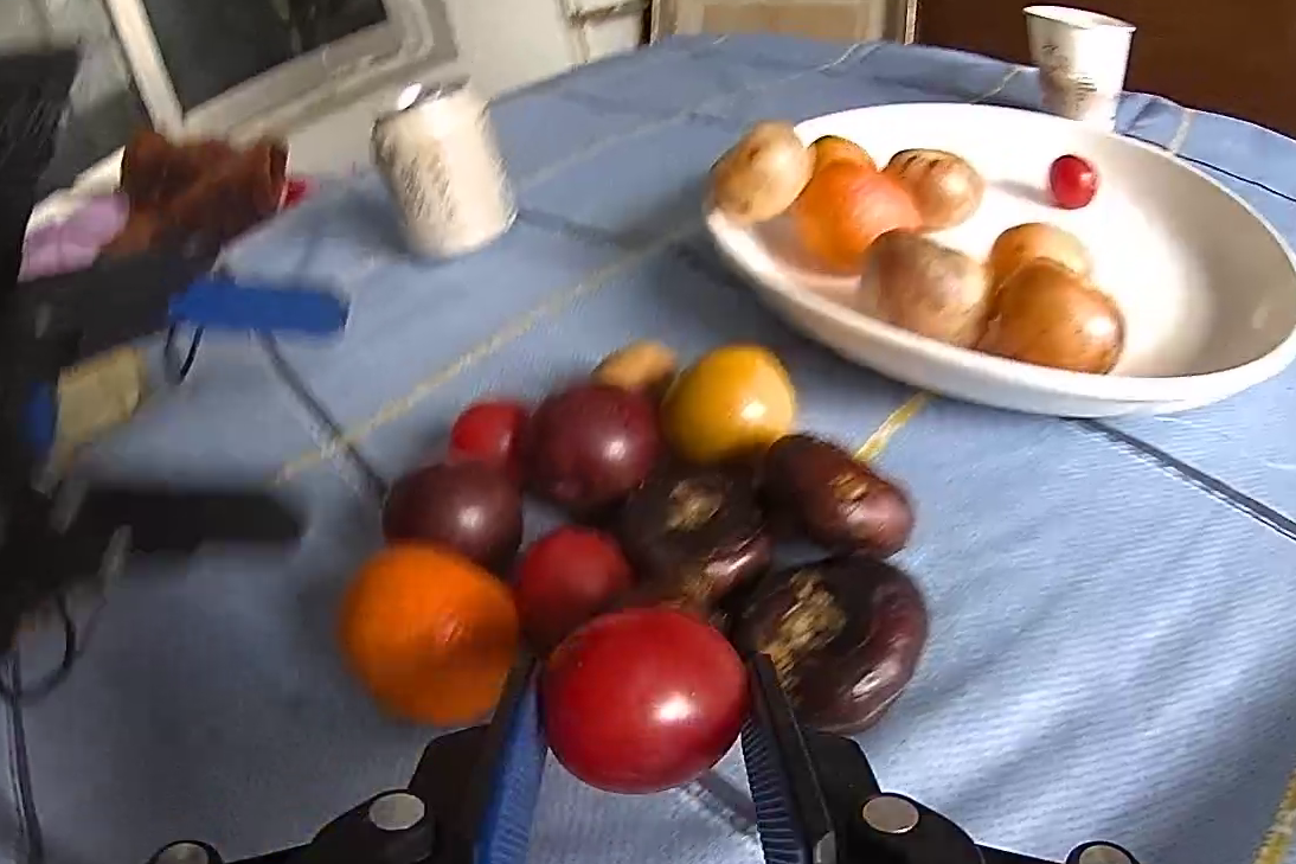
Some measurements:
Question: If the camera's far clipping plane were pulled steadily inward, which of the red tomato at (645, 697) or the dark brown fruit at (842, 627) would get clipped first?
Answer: the dark brown fruit

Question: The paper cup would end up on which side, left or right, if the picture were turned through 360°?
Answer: right

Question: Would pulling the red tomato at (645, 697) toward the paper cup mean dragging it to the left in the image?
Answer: no

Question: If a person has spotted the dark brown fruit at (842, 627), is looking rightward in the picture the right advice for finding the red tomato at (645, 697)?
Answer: no

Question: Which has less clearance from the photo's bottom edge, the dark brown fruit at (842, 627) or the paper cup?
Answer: the dark brown fruit

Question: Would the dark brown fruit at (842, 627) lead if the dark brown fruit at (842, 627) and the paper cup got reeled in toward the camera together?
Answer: yes

